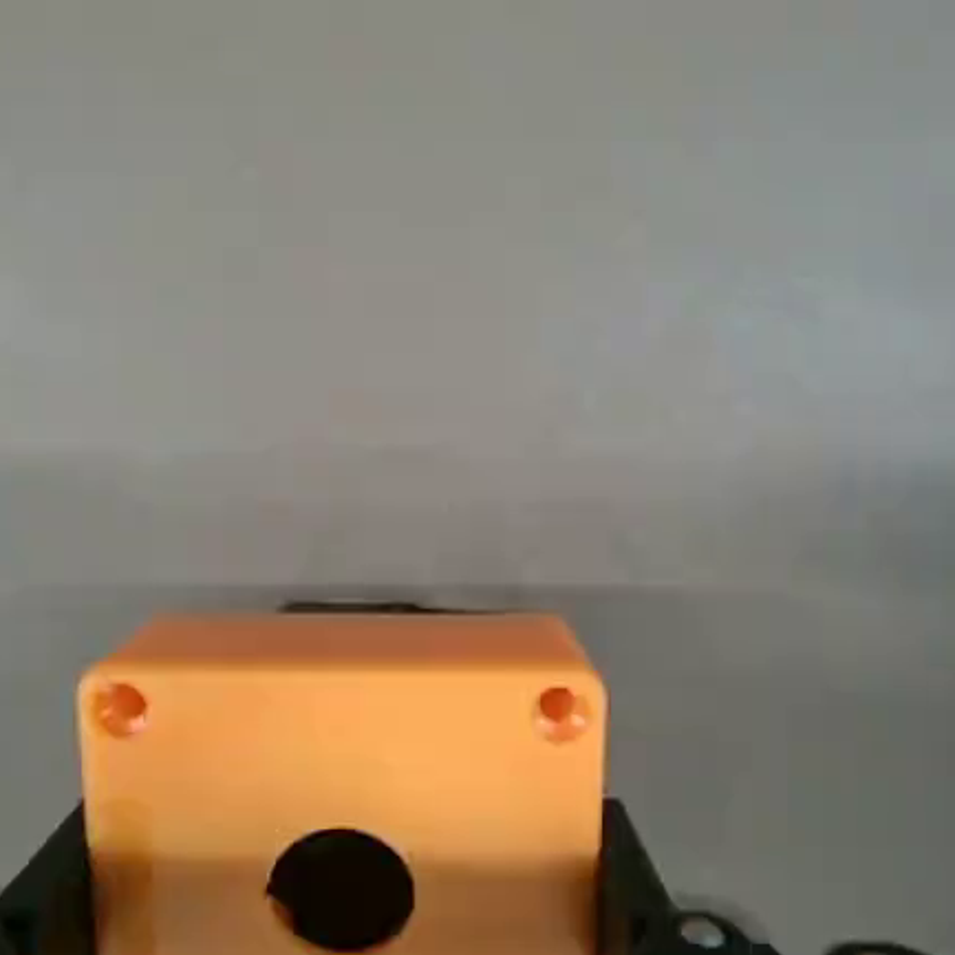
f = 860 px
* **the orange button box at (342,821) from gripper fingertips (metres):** 0.033
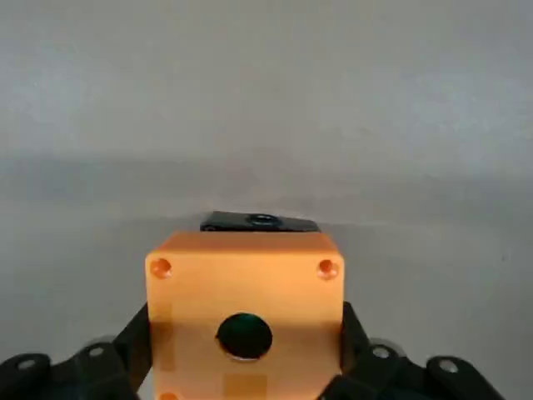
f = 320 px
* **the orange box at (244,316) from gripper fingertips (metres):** 0.030
